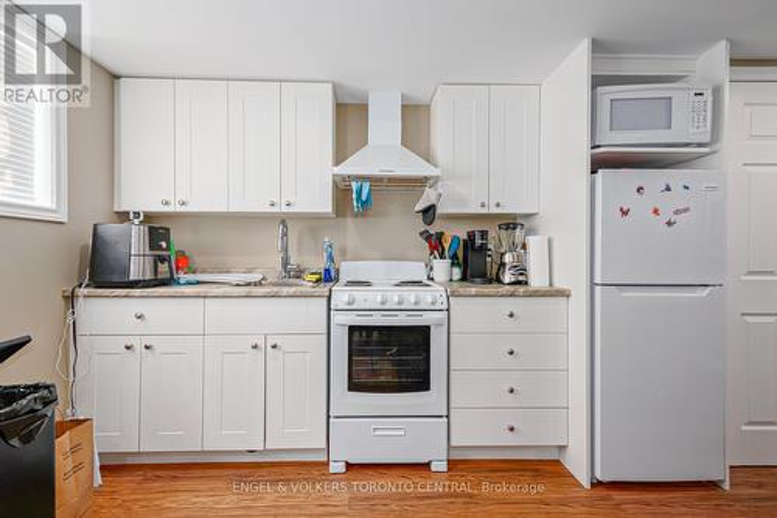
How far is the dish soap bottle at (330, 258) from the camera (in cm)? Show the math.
Opposite edges: (329, 239), (329, 283)
Actual size ≈ 29.5 cm
Apparent size = 283 - 239 = 44 px
Focal length ≈ 430 px
Depth = focal length × actual size / apparent size = 430 × 29.5 / 44 = 288.3 cm
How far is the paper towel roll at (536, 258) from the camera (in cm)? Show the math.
Opposite edges: (537, 234), (539, 287)
Actual size ≈ 30.8 cm
Apparent size = √((539 - 537)² + (287 - 234)²) = 53 px
Depth = focal length × actual size / apparent size = 430 × 30.8 / 53 = 249.9 cm
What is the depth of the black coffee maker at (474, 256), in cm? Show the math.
Opposite edges: (477, 229), (475, 282)
Actual size ≈ 34.7 cm
Apparent size = √((477 - 475)² + (282 - 229)²) = 53 px
Depth = focal length × actual size / apparent size = 430 × 34.7 / 53 = 281.5 cm
